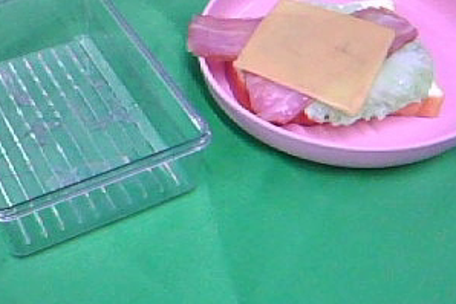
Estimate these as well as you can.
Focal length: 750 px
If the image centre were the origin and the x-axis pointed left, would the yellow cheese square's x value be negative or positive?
negative
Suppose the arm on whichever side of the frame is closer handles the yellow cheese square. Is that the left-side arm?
no
